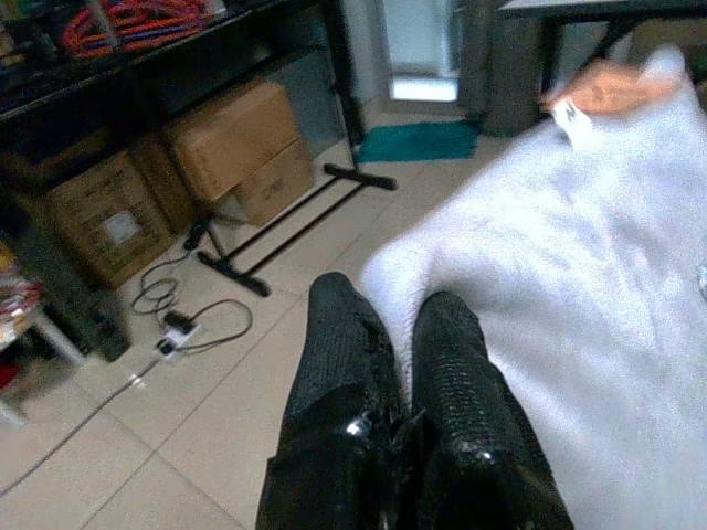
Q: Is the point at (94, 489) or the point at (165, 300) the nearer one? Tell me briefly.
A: I'd say the point at (94, 489).
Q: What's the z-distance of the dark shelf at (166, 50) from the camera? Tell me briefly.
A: About 109.6 cm.
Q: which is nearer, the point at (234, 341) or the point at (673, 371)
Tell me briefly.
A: Going with the point at (673, 371).
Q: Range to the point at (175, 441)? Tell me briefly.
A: It's roughly 100.1 cm from the lens.
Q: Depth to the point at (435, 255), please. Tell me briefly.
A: That's 9.1 cm.
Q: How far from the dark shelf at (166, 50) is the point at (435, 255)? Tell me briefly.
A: They're about 122.4 cm apart.
